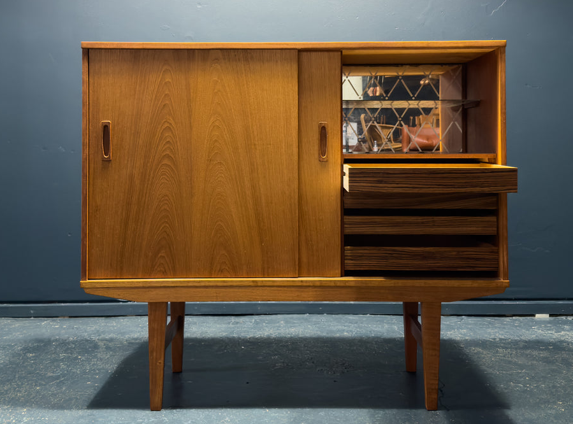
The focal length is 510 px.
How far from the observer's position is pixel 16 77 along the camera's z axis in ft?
8.68

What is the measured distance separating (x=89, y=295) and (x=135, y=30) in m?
1.41

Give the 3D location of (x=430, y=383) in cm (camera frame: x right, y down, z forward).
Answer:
(46, 54, 168)

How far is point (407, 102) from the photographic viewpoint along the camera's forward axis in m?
1.81

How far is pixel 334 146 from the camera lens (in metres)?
1.64

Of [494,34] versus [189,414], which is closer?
[189,414]

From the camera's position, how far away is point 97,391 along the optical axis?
185 cm

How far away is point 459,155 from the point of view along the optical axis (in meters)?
1.68

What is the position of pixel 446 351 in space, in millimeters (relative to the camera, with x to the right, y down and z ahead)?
(677, 581, 2215)

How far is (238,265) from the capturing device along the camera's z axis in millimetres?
1662

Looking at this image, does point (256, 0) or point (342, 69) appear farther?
point (256, 0)

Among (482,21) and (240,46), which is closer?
(240,46)

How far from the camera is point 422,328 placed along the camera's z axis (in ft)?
5.43

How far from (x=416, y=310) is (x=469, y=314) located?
85cm

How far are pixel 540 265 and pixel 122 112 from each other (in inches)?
88.0

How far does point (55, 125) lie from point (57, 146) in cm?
11

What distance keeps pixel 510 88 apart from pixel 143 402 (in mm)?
2246

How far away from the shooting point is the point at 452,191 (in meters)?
1.52

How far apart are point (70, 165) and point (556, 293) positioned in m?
2.63

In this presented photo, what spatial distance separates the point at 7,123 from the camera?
266 centimetres

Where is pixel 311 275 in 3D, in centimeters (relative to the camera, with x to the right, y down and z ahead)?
(8, 20, 167)
